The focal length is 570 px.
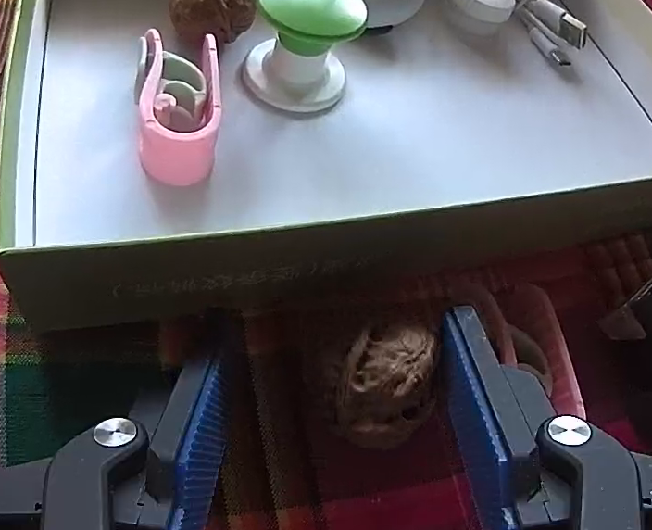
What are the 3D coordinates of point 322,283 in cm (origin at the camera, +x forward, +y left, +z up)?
(13.3, 0.1, -0.4)

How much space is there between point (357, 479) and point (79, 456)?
66 mm

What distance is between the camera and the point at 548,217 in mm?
137

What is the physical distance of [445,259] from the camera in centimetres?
14.1

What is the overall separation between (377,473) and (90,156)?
10.9cm

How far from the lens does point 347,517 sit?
0.388 ft

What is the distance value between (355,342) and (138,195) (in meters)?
0.068

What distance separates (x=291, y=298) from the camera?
13.6 cm

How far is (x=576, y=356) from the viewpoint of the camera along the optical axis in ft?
0.495

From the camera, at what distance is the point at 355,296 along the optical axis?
0.144 m

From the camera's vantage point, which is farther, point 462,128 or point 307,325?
point 462,128

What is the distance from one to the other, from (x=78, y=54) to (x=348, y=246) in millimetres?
112

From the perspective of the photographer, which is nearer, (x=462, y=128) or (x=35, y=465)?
(x=35, y=465)

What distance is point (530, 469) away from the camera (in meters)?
0.077

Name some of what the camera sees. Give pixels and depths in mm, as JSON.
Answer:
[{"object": "shallow green-walled cardboard box", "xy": [338, 260], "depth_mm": 123}]

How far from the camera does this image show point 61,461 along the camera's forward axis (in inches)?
2.97

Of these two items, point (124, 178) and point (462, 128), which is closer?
point (124, 178)

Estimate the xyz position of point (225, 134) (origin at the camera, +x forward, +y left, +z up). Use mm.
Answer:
(159, 29, 37)
